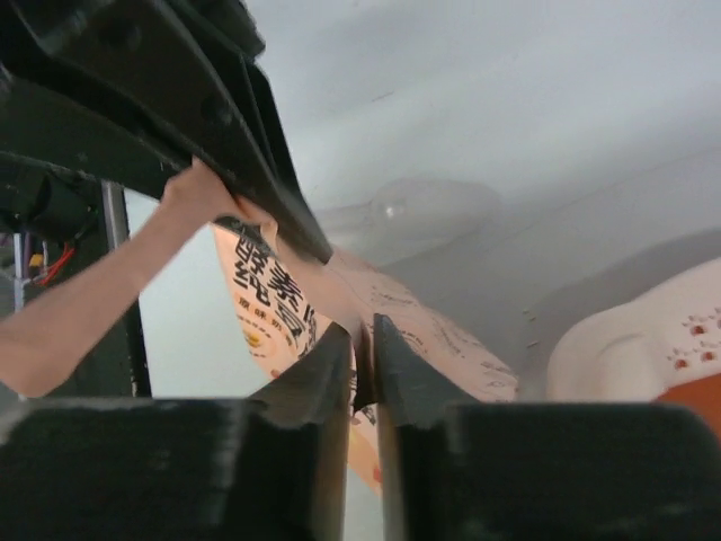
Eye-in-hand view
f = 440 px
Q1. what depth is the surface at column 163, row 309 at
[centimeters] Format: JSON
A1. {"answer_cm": 45.8}

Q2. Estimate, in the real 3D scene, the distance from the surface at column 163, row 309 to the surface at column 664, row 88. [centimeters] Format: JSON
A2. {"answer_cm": 54.0}

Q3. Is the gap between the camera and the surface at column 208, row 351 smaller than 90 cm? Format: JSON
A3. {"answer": true}

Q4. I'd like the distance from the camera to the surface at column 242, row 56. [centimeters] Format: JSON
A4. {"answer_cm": 14.8}

